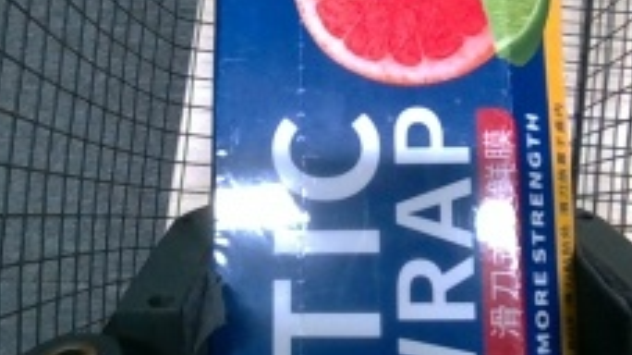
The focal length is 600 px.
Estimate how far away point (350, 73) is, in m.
0.07
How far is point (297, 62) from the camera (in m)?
0.07
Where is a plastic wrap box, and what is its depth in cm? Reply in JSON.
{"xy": [378, 220], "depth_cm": 6.7}
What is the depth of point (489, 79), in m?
0.07
